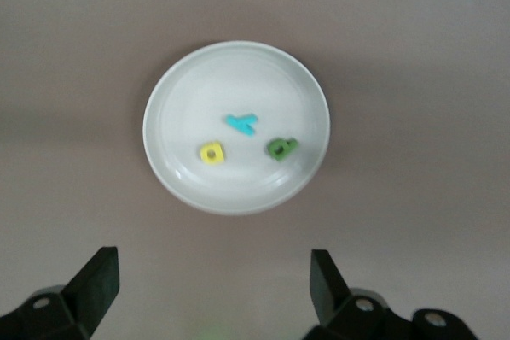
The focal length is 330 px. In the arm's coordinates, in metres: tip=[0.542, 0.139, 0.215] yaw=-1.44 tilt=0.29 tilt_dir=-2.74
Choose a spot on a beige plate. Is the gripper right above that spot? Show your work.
Beige plate: at (220, 74)
Where the gripper would land: (210, 114)
Offset right in the image: about 0.012 m
Offset up in the image: about 0.045 m
Image right, in the arm's axes = (cos(yaw), sin(yaw)) = (cos(-1.44), sin(-1.44)) = (0.130, -0.991)
Image up, in the arm's axes = (-sin(yaw), cos(yaw)) = (0.991, 0.130)
Move = offset right * image right + offset up * image up = 0.012 * (0.130, -0.991) + 0.045 * (0.991, 0.130) = (0.046, -0.006) m
New position = tip + move = (0.542, 0.139) + (0.046, -0.006) = (0.588, 0.133) m
Distance to move = sqrt(0.046^2 + (-0.006)^2) = 0.046 m
Lined up (within 0.02 m)? 0.046 >= 0.02, so no
